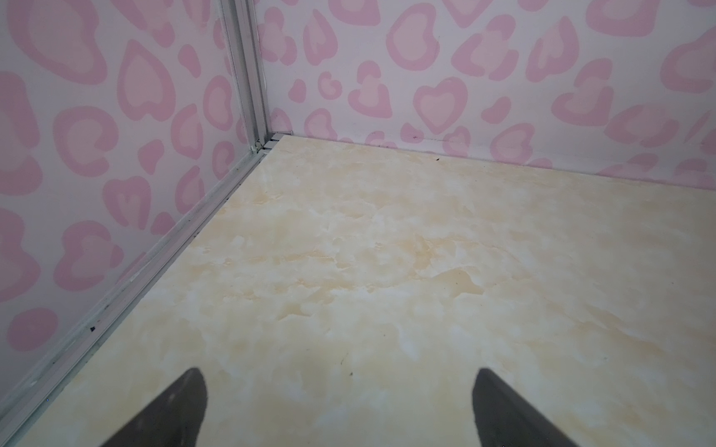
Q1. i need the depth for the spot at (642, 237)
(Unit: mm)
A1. 315 mm

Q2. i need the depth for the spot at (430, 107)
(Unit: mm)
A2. 426 mm

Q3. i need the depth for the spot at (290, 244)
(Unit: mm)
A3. 281 mm

